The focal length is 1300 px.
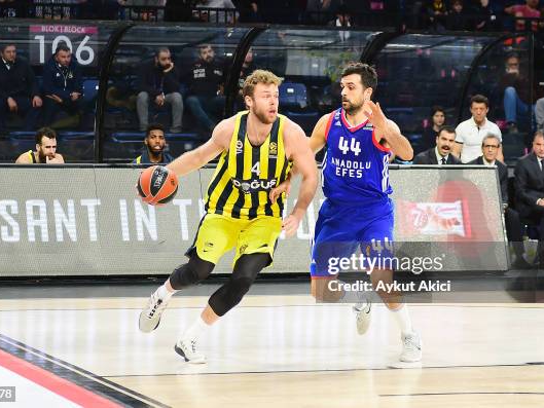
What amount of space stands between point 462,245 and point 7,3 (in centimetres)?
696

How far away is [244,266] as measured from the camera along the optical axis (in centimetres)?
950

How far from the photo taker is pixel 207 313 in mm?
9465

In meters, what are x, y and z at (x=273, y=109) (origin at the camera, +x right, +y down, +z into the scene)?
(0.01, -0.70, 9.60)

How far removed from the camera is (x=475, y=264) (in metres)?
15.1

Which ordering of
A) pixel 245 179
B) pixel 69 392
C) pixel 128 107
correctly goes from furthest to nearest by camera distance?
1. pixel 128 107
2. pixel 245 179
3. pixel 69 392

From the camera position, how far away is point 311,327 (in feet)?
37.5

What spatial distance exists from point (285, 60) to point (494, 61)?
9.62 feet

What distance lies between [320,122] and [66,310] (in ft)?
11.4

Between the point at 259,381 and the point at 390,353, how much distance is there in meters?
1.70

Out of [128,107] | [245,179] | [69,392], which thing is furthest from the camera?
[128,107]

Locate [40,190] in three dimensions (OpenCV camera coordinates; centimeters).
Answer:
(-251, -15, 1407)

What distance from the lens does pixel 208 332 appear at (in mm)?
10980

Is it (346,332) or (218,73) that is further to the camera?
(218,73)

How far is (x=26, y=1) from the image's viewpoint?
58.0 feet

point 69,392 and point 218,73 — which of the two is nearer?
point 69,392

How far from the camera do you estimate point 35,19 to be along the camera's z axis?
52.8 ft

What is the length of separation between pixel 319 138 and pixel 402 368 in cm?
201

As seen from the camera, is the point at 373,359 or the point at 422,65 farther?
the point at 422,65

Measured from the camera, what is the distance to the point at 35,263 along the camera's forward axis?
14.0m

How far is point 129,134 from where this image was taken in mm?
16467

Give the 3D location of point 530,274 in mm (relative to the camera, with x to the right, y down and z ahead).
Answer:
(3096, 851, 15586)

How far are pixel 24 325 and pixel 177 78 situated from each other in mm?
6203
